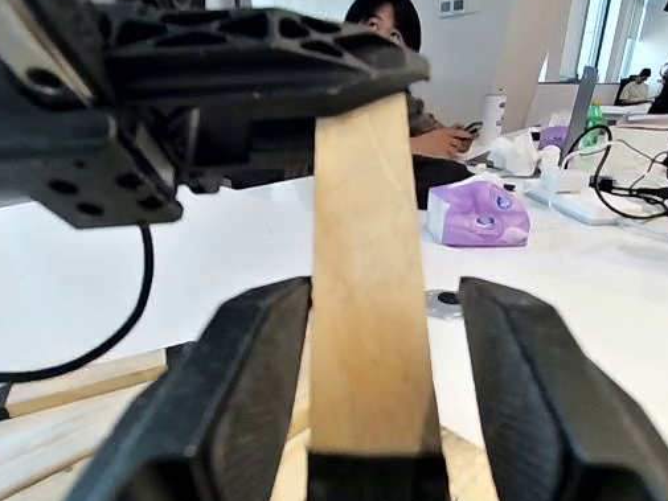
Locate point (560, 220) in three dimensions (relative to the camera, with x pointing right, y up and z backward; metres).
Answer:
(0.363, 0.049, -0.617)

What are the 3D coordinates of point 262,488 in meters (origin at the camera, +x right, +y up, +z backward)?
(-0.012, -0.041, -0.068)

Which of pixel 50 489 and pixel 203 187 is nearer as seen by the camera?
pixel 203 187

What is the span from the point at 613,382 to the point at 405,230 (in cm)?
6.0

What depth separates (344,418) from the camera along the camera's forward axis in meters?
0.08

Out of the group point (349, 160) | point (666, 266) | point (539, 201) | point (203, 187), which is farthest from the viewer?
point (539, 201)

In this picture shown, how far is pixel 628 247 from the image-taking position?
0.50 metres

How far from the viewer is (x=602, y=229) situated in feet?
1.87

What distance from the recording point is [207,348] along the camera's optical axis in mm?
67

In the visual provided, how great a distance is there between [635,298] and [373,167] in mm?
395

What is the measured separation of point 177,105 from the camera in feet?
0.40

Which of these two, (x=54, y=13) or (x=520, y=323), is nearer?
(x=520, y=323)

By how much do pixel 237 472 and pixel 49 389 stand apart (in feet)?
0.93

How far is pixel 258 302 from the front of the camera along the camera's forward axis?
7.9cm

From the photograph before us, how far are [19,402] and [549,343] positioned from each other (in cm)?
32.1

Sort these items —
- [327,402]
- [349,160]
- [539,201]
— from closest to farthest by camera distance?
[327,402]
[349,160]
[539,201]

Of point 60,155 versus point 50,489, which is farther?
point 50,489

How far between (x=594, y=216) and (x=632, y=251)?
11.3cm

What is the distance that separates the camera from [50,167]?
0.369ft

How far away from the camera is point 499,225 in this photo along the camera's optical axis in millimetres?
514

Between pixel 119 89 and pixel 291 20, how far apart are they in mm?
51

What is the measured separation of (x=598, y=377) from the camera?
5.6 centimetres

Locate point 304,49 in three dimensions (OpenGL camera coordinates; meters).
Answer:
(-0.008, 0.056, -0.117)
